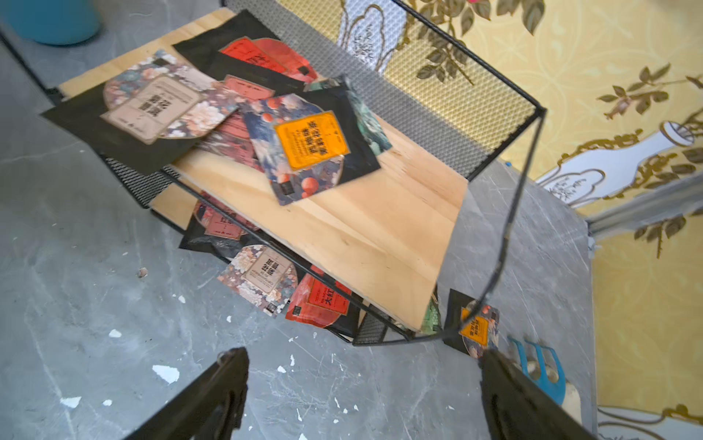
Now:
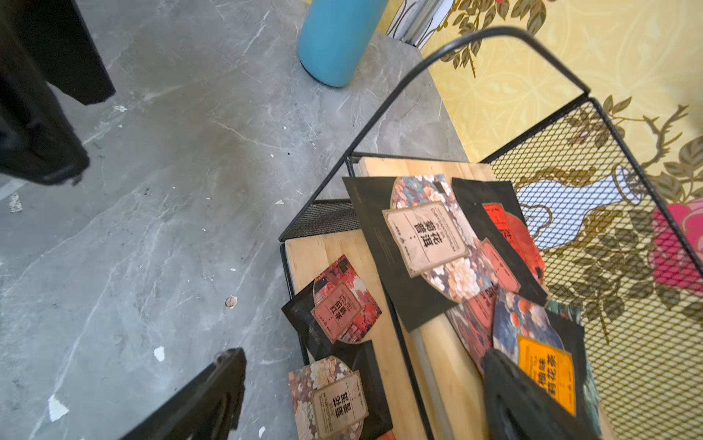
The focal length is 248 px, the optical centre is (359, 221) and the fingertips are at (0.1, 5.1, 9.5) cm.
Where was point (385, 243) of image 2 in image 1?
[113, 136]
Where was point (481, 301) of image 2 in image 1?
[235, 123]
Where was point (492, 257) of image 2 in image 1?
[237, 86]
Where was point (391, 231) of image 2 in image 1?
[116, 125]
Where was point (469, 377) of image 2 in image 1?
[249, 176]
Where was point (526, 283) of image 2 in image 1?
[283, 85]
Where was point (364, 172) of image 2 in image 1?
[65, 97]
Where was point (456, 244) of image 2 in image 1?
[188, 96]
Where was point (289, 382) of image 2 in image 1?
[222, 282]
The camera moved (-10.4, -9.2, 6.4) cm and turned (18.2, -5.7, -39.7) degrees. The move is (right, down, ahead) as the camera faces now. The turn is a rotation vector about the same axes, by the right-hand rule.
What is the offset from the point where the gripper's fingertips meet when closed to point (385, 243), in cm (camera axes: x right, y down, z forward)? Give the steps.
Match in image 1: (113, 136)
Lens distortion: small
Without the rotation = (113, 136) rotated by (-18.2, 5.7, 39.7) degrees = (247, 113)
Disparity in x = 247 − 385 = -138 px
Pixels from centre = 247 − 359 = -112 px
Depth = (focal length × move right − pixels from centre × move ahead) / disparity = (248 × (-10.4) − (-112) × 6.4) / (-138) = (-2579.2 − (-716.8)) / (-138) = -1862.4 / (-138) = 13.5 cm
Right of the camera = (x − centre x) × depth / focal length = (385 − 359) × 13.5 / 248 = 1.4 cm
Down from the camera = (y − centre y) × depth / focal length = (243 − 221) × 13.5 / 248 = 1.2 cm
Offset = (right, down, depth) − fingertips = (1.4, 1.2, 13.5) − (0.1, 5.1, 9.5) = (1.3, -3.9, 4.0) cm
Would the fingertips close on that exact spot? no
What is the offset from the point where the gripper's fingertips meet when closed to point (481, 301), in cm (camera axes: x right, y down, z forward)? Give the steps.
Match in image 1: (235, 123)
Lens distortion: small
Without the rotation = (235, 123) rotated by (-18.2, 5.7, 39.7) degrees = (328, 162)
Disparity in x = 328 − 481 = -153 px
Pixels from centre = 328 − 359 = -31 px
Depth = (focal length × move right − pixels from centre × move ahead) / disparity = (248 × (-10.4) − (-31) × 6.4) / (-153) = (-2579.2 − (-198.4)) / (-153) = -2380.8 / (-153) = 15.6 cm
Right of the camera ≈ 7.7 cm
Down from the camera ≈ 4.7 cm
Offset = (right, down, depth) − fingertips = (7.7, 4.7, 15.6) − (0.1, 5.1, 9.5) = (7.6, -0.4, 6.1) cm
Would the fingertips close on that exact spot? no
